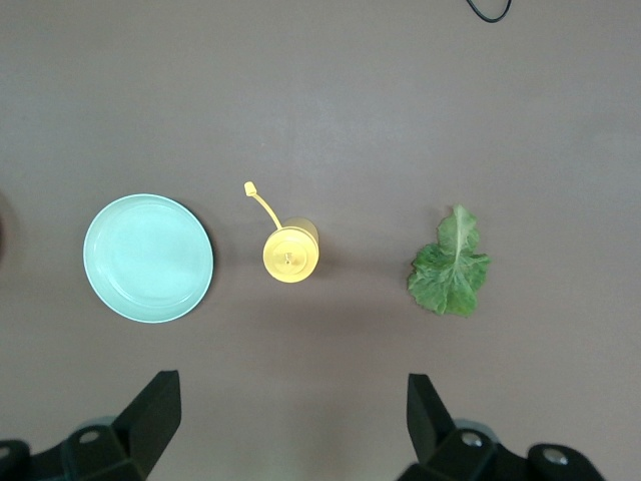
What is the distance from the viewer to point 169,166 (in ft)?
1.921

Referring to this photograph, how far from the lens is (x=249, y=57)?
0.561 meters

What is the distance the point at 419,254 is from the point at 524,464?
0.506 metres

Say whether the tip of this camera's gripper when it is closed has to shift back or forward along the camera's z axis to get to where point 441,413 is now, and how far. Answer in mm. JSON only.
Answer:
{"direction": "back", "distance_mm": 45}

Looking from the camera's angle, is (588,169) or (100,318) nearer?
(588,169)

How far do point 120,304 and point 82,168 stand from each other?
0.216m

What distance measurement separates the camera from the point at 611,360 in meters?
0.614

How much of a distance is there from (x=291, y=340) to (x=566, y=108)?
0.540m

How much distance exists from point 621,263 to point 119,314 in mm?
794

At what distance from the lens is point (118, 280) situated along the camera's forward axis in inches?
23.75

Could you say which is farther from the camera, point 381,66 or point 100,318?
point 100,318

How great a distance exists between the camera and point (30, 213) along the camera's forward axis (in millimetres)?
600

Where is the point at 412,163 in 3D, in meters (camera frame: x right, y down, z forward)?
(0.133, -0.117, 0.578)

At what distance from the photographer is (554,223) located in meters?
0.586

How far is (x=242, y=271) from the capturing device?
0.606m

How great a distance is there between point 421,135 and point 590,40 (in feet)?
0.887

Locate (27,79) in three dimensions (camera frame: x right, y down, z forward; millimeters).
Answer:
(-439, -242, 571)

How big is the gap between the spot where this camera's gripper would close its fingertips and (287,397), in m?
0.512

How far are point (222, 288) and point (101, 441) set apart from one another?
1.690ft

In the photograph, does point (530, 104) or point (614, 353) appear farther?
point (614, 353)

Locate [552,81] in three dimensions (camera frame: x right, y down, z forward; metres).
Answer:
(0.332, -0.233, 0.556)

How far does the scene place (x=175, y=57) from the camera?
563 millimetres

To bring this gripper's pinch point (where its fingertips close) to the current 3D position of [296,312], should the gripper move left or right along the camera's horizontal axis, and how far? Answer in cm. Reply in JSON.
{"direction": "left", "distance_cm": 3.0}

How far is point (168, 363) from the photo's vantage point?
63.1 cm

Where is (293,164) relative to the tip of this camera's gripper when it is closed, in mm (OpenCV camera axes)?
(-33, -176, 418)
